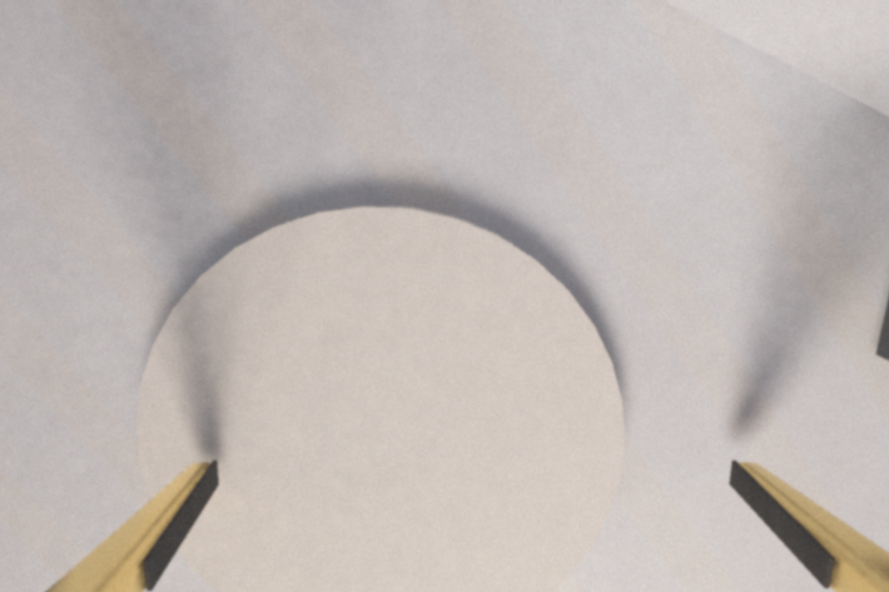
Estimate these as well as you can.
- Looking through the gripper camera, what's the vertical distance between the gripper's aim line and the coaster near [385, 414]?
- 12 millimetres up
- How far sideways, vertically and forward or back is point [43, 63] from the tool tip?
A. 79 millimetres to the left / 79 millimetres down / 6 millimetres forward
B. 79 millimetres to the left / 79 millimetres up / 6 millimetres forward
C. 79 millimetres to the right / 79 millimetres down / 6 millimetres forward
D. 79 millimetres to the right / 79 millimetres up / 6 millimetres forward
- B
- lateral/vertical alignment correction for point [759, 452]
A. 60 millimetres to the right / 1 millimetre up
B. 60 millimetres to the left / 1 millimetre up
- A
- how far sideways is the coaster from the tool tip
- 18 millimetres to the left
- Point [688, 469] sideways from the fingers: how far?
A. 46 millimetres to the right
B. 46 millimetres to the left
- A
